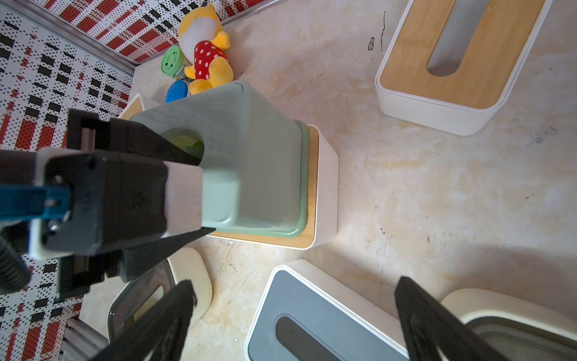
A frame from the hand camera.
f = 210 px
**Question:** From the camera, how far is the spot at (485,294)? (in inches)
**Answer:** 7.8 inches

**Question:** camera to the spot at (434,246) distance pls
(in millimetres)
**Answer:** 245 millimetres

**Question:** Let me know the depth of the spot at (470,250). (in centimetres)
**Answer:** 23.0 centimetres

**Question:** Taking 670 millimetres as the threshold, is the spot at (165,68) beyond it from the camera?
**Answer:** no

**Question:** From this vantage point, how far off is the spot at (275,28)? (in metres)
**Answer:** 0.427 metres

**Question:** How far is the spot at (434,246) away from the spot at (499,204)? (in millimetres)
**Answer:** 77 millimetres

